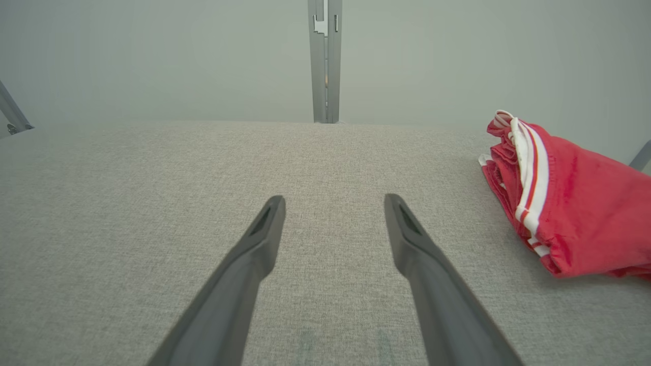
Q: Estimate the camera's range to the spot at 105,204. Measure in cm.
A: roughly 25.8 cm
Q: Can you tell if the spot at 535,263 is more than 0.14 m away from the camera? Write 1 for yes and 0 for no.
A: 1
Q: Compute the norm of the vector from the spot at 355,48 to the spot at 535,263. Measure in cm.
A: roughly 59.7 cm
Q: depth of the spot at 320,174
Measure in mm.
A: roughly 293 mm
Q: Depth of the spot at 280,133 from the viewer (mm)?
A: roughly 393 mm
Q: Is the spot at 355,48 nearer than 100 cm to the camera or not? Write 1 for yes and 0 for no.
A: 1
